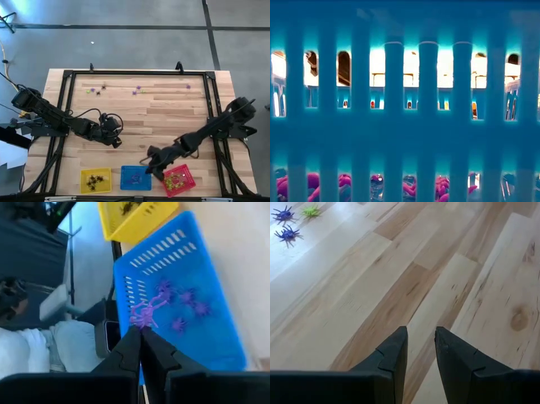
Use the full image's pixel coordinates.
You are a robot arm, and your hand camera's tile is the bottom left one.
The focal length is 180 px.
Give the depth of the surface at (61,272) relative to the camera. A rough figure will do. -> The estimated depth of the surface at (61,272) from the camera is 225 centimetres.
Tell me how far into the scene the surface at (188,345) sits, measured from the camera. A rough figure will do. -> The photo places the surface at (188,345) at a depth of 21 centimetres.
Is the surface at (62,251) in excess of 100 centimetres from the lens? Write 1 for yes and 0 for no. -> 1
Compute the depth of the surface at (28,271) in camera coordinates. A rough figure will do. -> The surface at (28,271) has a depth from the camera of 194 centimetres.
distance from camera to the surface at (222,249)? A rough figure will do. -> The estimated depth of the surface at (222,249) from the camera is 21 centimetres.
How much greater is the camera distance to the surface at (197,314) than to the surface at (266,361)? A rough figure will do. -> Taking the surface at (266,361) as the reference, the surface at (197,314) is farther away by 5 centimetres.
